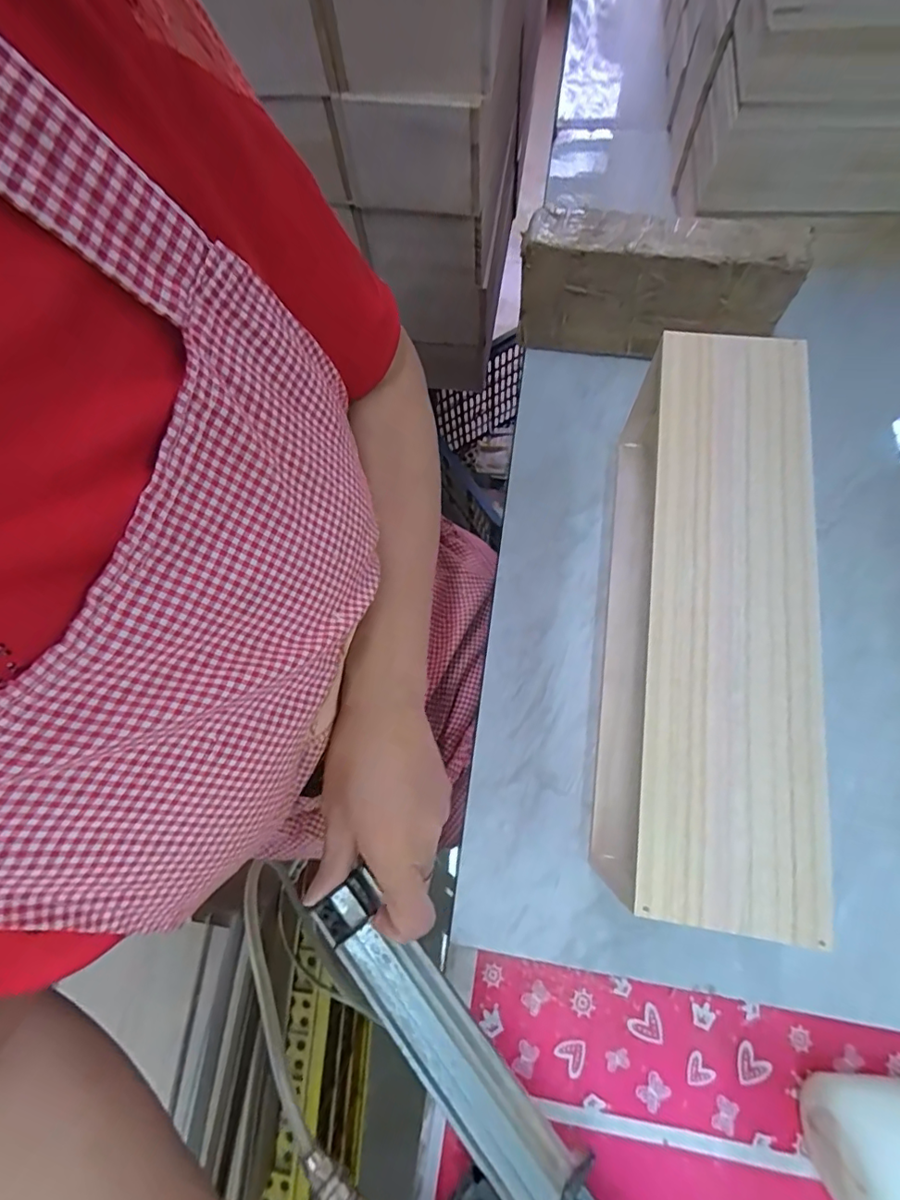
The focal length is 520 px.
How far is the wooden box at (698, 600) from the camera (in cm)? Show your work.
Edge pixels: (713, 334), (713, 932)
Real size ≈ 38.7 cm
Apparent size = 932 - 334 = 598 px
Distance from the camera = focal length * real size / apparent size = 520 * 38.7 / 598 = 33.7 cm
